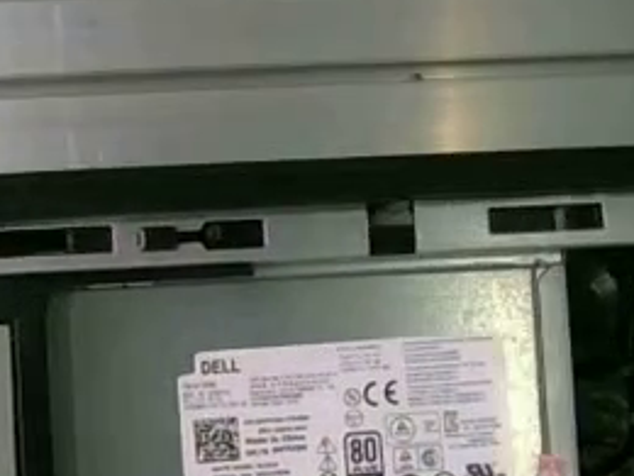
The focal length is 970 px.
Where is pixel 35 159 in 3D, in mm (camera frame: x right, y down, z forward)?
(-111, -31, 372)

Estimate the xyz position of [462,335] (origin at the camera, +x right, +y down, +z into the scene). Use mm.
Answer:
(33, 23, 234)

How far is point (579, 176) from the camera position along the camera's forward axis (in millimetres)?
233

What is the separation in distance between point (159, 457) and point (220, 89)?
20.7 centimetres

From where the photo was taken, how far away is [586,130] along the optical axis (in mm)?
423

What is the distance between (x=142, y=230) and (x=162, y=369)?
0.033m

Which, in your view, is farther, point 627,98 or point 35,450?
point 627,98

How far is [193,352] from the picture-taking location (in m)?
0.220

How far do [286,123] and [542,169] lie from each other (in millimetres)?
179

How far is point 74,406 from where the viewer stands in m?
0.212

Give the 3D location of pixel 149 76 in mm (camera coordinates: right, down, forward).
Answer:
(-67, -64, 386)

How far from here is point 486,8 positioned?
1.378 ft

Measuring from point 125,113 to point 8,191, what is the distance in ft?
0.596

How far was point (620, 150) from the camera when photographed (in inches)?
9.29

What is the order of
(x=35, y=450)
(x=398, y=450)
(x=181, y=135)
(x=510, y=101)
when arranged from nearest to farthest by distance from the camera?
(x=35, y=450), (x=398, y=450), (x=181, y=135), (x=510, y=101)

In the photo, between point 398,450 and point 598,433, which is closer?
point 398,450

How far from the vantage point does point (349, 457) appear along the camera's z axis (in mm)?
225

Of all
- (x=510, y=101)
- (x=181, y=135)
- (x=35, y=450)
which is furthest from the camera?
(x=510, y=101)

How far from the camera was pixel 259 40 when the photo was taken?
0.397m

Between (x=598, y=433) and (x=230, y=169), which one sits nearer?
(x=230, y=169)

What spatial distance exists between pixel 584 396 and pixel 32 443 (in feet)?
0.846

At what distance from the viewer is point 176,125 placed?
38.6cm

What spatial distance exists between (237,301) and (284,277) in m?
0.012
